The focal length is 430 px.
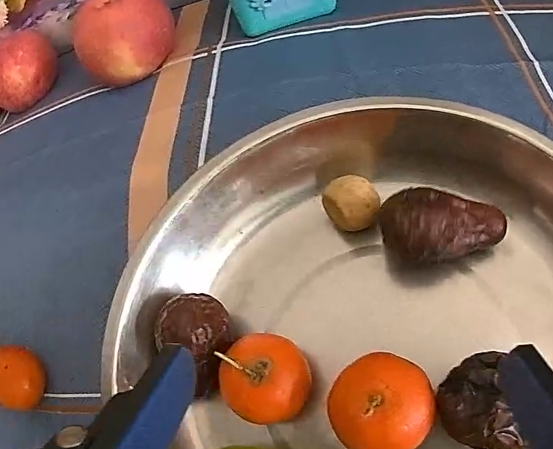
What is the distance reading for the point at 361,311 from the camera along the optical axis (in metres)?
0.18

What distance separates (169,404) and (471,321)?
0.13 m

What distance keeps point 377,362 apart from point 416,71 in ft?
0.56

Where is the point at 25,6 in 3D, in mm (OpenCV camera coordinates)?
(-250, -205, 315)

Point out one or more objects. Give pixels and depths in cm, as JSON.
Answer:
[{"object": "bigger dark fruit", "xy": [441, 224], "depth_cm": 15.7}, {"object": "small kiwi", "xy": [351, 203], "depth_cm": 17.8}, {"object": "dark wrinkled fruit", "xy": [476, 409], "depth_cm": 11.8}]

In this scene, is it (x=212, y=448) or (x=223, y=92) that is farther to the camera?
(x=223, y=92)

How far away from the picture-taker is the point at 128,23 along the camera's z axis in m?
0.25

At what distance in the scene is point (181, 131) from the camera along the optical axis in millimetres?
244

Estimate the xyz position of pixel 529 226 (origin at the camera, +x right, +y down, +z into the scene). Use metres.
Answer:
(0.111, 0.001, 0.163)

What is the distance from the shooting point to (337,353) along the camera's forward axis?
0.17m

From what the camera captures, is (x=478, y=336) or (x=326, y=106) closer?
(x=478, y=336)

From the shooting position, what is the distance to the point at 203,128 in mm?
239

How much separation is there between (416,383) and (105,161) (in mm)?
221

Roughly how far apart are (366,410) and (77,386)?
156 millimetres

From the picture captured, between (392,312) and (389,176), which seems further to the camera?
(389,176)

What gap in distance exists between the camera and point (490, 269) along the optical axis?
16.6cm

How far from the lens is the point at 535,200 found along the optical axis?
159 mm

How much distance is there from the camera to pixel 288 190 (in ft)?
0.66
